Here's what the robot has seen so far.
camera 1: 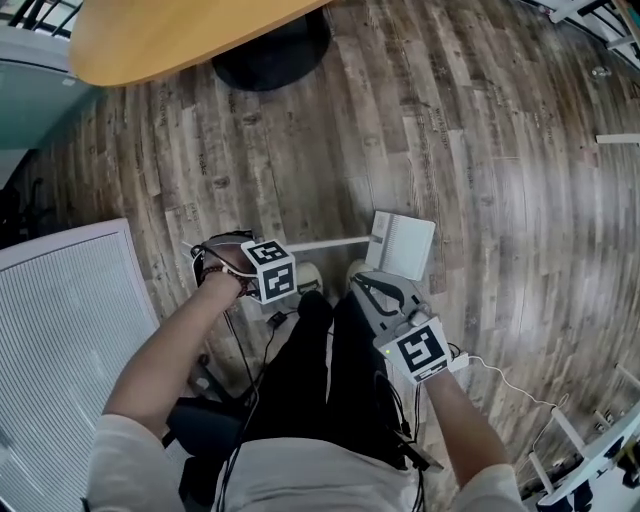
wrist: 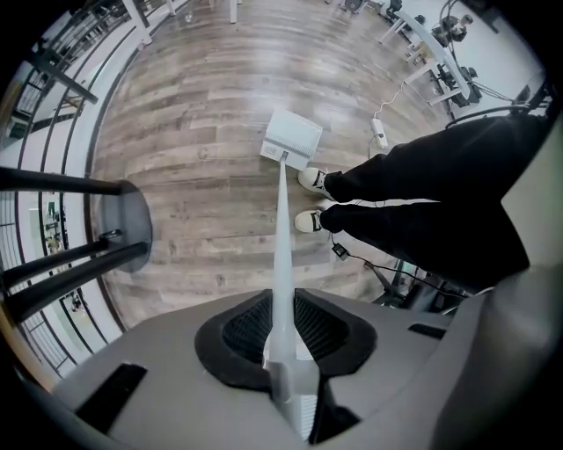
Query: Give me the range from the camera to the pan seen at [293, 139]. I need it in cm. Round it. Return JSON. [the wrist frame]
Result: {"answer_cm": 54}
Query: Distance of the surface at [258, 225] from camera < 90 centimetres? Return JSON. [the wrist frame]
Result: {"answer": true}
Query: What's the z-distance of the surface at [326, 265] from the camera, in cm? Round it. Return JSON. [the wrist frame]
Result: {"answer_cm": 78}
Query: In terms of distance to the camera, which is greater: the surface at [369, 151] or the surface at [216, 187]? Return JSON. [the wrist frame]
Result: {"answer": "surface at [369, 151]"}
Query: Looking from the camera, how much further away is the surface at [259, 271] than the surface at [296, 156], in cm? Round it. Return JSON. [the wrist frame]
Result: {"answer_cm": 11}
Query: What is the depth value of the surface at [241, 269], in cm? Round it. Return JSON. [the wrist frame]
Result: {"answer_cm": 68}
